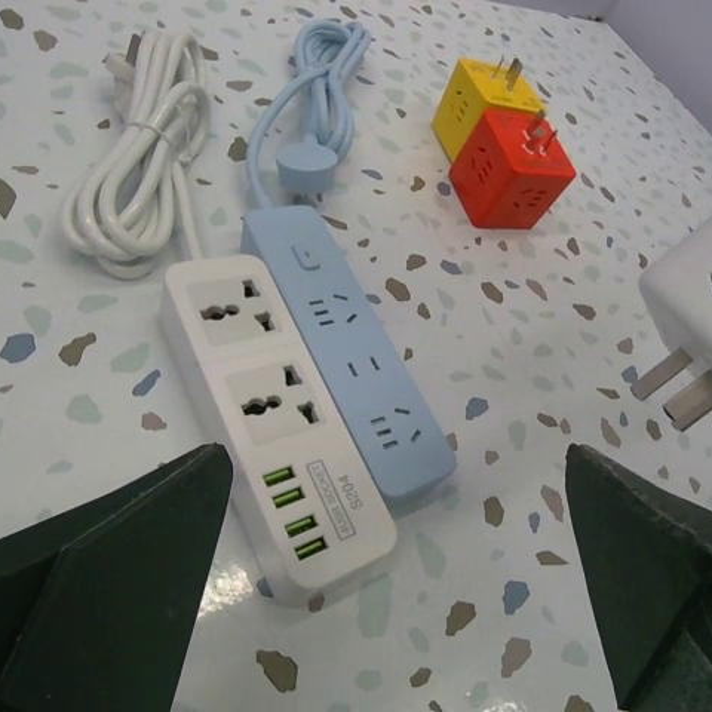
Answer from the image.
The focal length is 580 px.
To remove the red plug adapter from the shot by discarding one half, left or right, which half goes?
Right
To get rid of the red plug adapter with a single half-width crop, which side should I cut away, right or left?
Right
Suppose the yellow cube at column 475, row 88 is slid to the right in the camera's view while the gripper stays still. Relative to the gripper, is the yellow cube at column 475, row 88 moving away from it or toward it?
Away from it
